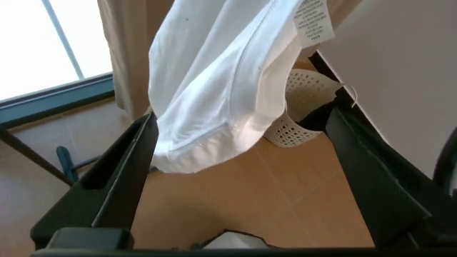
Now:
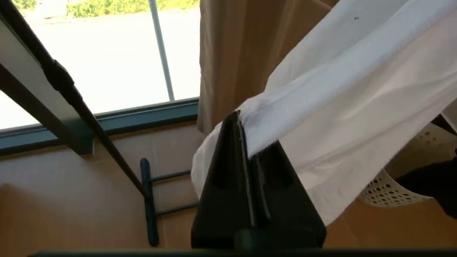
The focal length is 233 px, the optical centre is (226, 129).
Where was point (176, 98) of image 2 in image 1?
[85, 76]
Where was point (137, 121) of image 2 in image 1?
[42, 107]
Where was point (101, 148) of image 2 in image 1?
[2, 145]
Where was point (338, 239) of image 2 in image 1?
[261, 180]
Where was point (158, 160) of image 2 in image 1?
[79, 146]
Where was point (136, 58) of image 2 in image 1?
[21, 33]
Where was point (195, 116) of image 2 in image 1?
[112, 92]
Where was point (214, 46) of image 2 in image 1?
[116, 18]
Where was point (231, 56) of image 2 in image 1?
[138, 27]
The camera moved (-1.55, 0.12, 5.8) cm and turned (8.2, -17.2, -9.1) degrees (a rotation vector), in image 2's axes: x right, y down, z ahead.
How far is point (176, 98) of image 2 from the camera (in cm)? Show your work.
In image 1: (85, 76)
Lens distortion: small
With the camera's turn undone = (85, 76) rotated by (-8.2, 17.2, 9.1) degrees = (176, 101)
Parallax in y = 101 - 98 = 3 px, too small to triangulate
Estimated depth ≈ 125.7 cm
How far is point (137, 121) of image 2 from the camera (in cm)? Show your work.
In image 1: (42, 107)
Lens distortion: small
With the camera's turn undone = (42, 107) rotated by (-8.2, 17.2, 9.1) degrees = (139, 122)
Parallax in x = 139 - 137 = 2 px, too small to triangulate
Estimated depth ≈ 119.9 cm
